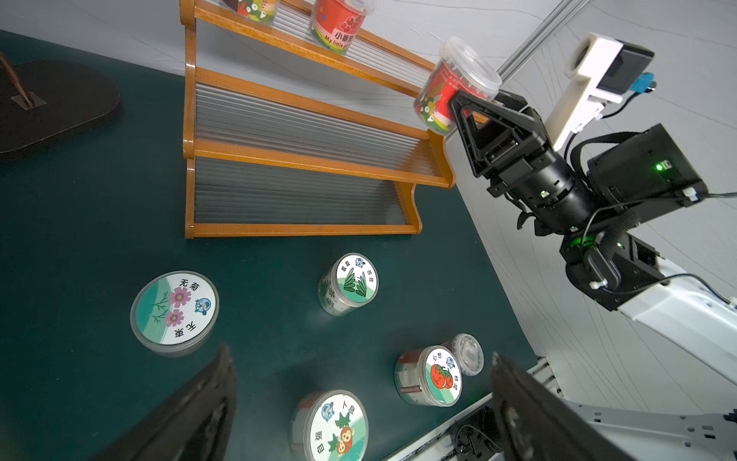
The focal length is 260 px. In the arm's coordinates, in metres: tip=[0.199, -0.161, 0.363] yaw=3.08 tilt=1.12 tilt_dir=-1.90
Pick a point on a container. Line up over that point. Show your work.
Container: pixel (175, 309)
Where the gripper would land: (240, 394)
Gap right in the picture ≈ -0.099 m
Gap up in the picture ≈ 0.074 m
Picture right, in the arm's axes = (cos(yaw), sin(yaw)) = (cos(3.08), sin(3.08)) = (-0.998, 0.062)
Picture up, in the arm's axes = (-sin(yaw), cos(yaw)) = (-0.062, -0.998)
Move = gap right · picture right + gap up · picture up = -0.099 · (-0.998, 0.062) + 0.074 · (-0.062, -0.998) = (0.094, -0.080) m
New position = tip + move = (0.199, -0.161) + (0.094, -0.080) = (0.293, -0.241) m
Length of the move = √(0.094² + (-0.080)²) = 0.123 m
Lined up to begin with (within 0.02 m)? 0.123 ≥ 0.02, so no
